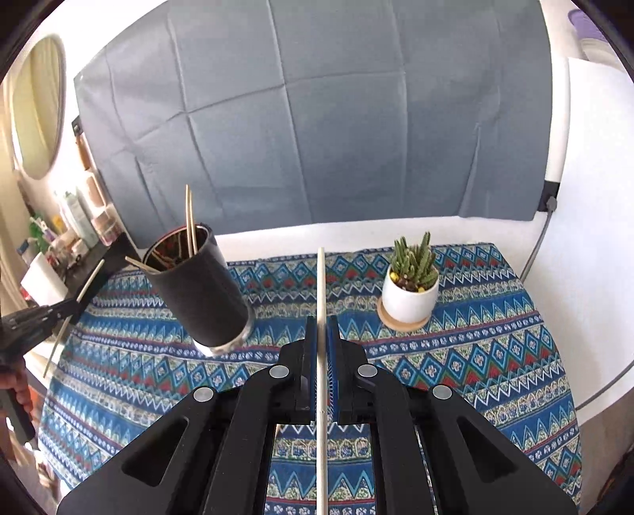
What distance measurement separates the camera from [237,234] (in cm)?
57.2

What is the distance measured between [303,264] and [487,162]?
1.463 ft

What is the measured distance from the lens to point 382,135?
1.286 feet

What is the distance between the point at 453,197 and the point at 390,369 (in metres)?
0.389

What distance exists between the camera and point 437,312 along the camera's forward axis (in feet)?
1.092

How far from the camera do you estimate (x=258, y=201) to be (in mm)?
508

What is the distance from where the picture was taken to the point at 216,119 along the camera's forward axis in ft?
1.262

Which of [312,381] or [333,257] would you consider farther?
[333,257]

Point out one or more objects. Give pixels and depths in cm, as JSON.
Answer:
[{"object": "white pot", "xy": [412, 285], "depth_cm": 29.1}, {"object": "patterned cloth", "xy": [455, 349], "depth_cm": 28.1}]

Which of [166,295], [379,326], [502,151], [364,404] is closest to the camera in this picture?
[364,404]

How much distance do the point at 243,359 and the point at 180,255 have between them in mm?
176

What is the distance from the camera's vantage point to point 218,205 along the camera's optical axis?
520 millimetres

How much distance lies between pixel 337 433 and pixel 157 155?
62.4 centimetres

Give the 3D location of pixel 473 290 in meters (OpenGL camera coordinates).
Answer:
(0.266, -0.045, -0.351)

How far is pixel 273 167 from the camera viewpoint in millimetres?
452

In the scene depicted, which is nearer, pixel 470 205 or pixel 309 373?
pixel 309 373

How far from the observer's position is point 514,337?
0.870ft

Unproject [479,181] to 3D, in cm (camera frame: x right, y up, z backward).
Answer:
(35.2, 17.9, -42.1)
